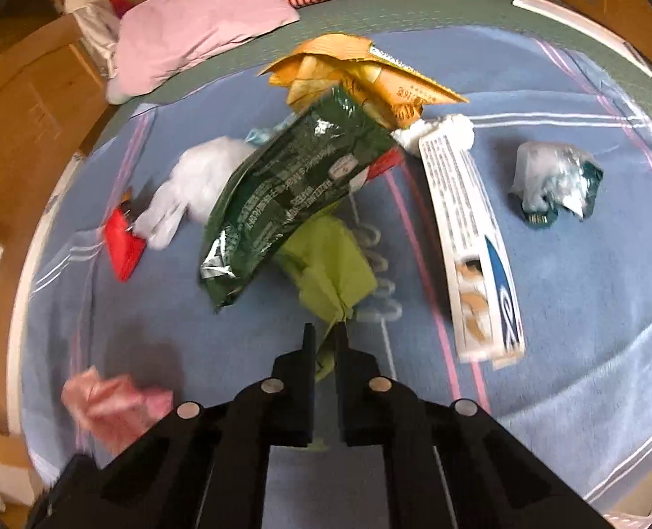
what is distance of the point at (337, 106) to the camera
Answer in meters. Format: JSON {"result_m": 0.115}
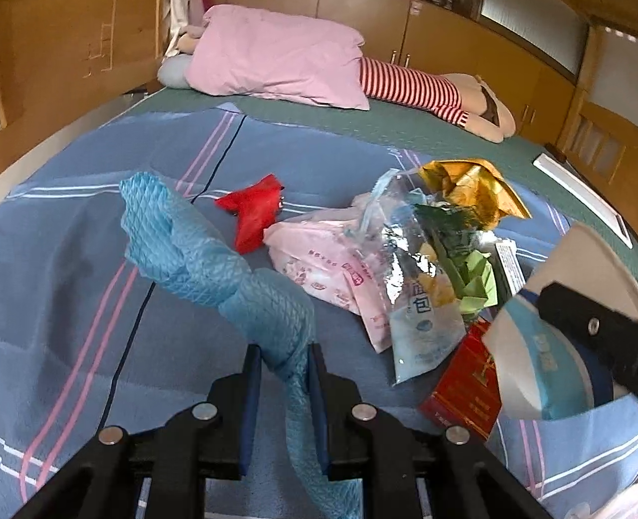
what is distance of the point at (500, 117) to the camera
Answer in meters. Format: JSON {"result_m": 0.912}
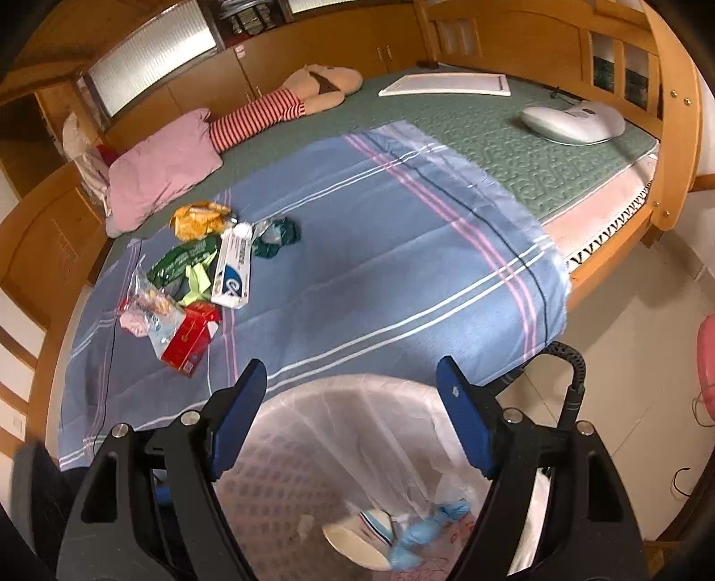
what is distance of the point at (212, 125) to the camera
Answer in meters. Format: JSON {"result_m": 0.886}
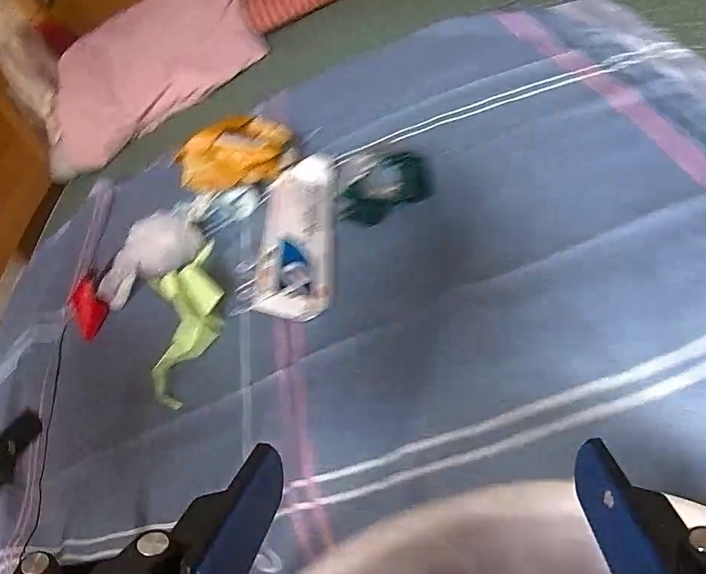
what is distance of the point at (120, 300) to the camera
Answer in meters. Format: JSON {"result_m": 0.463}
